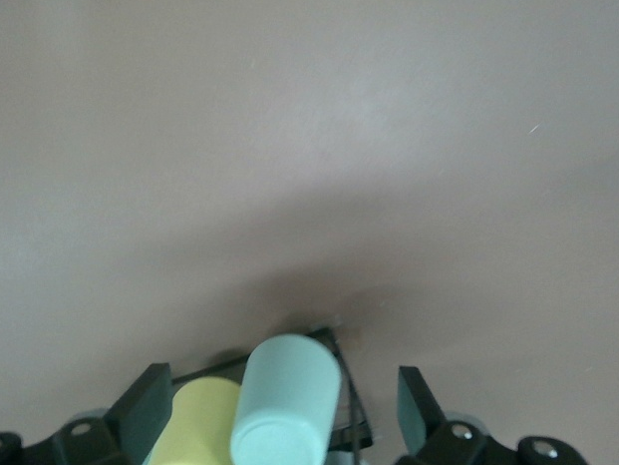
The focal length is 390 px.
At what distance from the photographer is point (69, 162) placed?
367mm

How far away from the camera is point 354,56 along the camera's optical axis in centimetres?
33.8

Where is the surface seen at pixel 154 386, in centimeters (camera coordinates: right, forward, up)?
(-5.4, 13.5, -5.4)

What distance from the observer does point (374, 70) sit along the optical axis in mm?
339

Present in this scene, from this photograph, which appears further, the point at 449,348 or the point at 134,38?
the point at 449,348

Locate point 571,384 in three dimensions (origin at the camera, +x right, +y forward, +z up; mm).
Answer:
(262, 378, -152)

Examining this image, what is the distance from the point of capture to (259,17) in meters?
0.336

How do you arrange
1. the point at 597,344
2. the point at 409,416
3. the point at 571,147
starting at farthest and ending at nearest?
the point at 597,344 → the point at 571,147 → the point at 409,416

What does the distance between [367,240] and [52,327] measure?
0.334 m

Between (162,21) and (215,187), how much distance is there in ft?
0.499

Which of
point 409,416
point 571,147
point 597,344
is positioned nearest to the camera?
point 409,416

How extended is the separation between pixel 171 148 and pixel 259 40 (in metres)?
0.125

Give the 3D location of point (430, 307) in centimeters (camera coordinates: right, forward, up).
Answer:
(11.7, 37.2, -7.3)

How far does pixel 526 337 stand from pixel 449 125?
22.0 centimetres

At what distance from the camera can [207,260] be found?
37.6 centimetres

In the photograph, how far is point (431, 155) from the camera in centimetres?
34.8

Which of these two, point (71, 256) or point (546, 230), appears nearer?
point (546, 230)

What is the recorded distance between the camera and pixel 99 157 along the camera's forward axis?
14.35 inches

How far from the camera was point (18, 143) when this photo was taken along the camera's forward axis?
36.6 cm

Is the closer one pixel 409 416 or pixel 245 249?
pixel 409 416

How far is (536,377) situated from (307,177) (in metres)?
0.302

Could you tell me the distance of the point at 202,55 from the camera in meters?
0.344

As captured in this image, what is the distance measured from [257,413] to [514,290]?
0.271m
